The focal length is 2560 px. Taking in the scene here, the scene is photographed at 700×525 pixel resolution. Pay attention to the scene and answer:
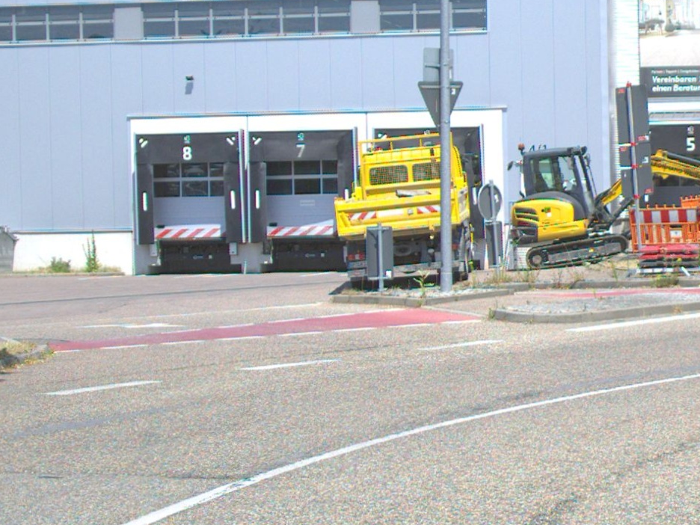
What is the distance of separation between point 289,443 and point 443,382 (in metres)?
4.82

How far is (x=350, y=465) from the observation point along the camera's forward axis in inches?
581

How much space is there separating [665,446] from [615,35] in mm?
64107

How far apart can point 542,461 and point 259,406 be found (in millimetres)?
4105

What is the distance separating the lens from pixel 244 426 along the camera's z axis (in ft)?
56.7

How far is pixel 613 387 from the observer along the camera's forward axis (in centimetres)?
2024

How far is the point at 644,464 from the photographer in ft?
48.2

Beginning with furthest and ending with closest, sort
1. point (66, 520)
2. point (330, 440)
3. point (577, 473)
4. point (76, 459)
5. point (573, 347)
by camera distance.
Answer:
1. point (573, 347)
2. point (330, 440)
3. point (76, 459)
4. point (577, 473)
5. point (66, 520)

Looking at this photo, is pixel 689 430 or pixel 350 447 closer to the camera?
pixel 350 447

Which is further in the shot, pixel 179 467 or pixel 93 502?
pixel 179 467

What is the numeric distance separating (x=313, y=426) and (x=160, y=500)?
4153 mm

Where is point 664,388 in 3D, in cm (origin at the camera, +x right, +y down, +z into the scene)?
(249, 99, 2021)

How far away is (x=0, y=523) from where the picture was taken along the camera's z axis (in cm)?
1223

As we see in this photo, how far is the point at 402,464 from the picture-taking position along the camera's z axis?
1476cm

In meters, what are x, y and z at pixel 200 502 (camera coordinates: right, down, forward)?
(-0.77, 1.22, 13.17)

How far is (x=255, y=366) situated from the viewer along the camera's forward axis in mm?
22797

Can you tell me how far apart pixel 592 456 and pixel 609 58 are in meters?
64.7

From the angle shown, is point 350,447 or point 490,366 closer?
point 350,447

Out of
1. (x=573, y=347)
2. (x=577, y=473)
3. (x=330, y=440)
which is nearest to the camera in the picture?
(x=577, y=473)

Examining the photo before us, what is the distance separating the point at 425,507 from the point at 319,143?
6749cm

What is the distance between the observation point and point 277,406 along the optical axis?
61.0ft

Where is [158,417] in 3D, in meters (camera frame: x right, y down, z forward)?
(-1.33, 1.07, 17.92)

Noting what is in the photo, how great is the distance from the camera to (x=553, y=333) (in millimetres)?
26728
